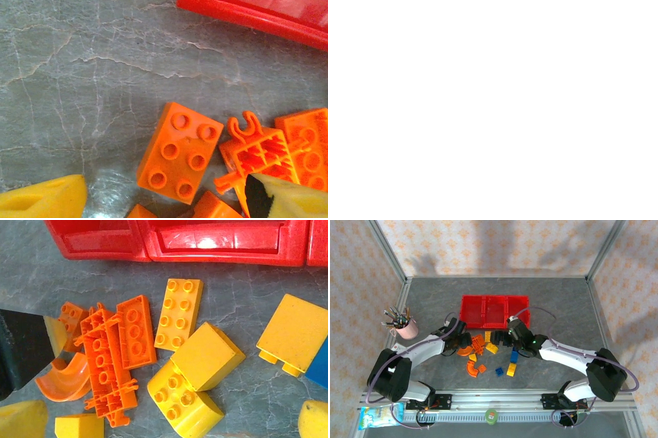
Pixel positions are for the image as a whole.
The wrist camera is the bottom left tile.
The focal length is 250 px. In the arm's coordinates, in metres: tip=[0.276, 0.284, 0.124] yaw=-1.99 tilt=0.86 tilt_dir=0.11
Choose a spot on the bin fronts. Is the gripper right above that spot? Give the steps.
Bin fronts: at (215, 237)
Where the gripper would land: (247, 399)
Gap right in the image ≈ -0.004 m
Gap up in the image ≈ 0.111 m
Image right, in the arm's axes = (cos(yaw), sin(yaw)) = (cos(-1.99), sin(-1.99)) = (-0.407, -0.913)
Image up, in the arm's axes = (-sin(yaw), cos(yaw)) = (0.913, -0.407)
Move = gap right × image right + gap up × image up = -0.004 × (-0.407, -0.913) + 0.111 × (0.913, -0.407) = (0.103, -0.042) m
New position = tip + move = (0.276, 0.284) + (0.103, -0.042) = (0.379, 0.242) m
Distance to move = √(0.103² + (-0.042)²) = 0.111 m
Lined up (within 0.02 m)? 0.111 ≥ 0.02, so no
